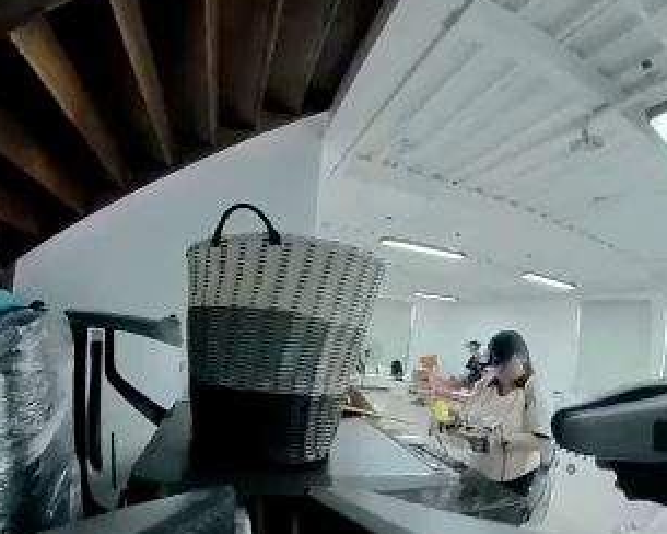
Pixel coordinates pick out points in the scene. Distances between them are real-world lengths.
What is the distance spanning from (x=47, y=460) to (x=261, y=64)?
1.71 m

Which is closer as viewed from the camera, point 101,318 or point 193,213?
point 101,318

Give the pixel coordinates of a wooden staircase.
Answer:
[116,22]

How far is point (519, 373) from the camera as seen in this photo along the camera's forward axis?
140.2 centimetres

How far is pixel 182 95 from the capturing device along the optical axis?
1.39 meters

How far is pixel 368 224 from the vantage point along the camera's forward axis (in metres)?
4.26

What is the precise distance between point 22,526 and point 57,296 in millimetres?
1565

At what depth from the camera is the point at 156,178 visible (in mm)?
1772

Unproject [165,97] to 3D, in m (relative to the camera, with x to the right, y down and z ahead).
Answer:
(-0.757, -0.837, 1.386)

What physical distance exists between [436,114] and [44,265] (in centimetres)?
272.2

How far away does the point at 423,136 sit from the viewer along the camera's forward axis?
8.410ft

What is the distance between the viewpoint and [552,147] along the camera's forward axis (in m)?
2.40

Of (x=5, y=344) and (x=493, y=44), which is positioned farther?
(x=493, y=44)

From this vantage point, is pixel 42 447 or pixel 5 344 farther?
pixel 42 447

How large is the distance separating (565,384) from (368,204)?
465.3 centimetres

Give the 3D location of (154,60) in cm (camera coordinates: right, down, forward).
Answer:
(-68.1, -87.6, 114.1)

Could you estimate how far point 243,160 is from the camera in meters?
1.96

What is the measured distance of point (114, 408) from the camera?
1.10 m
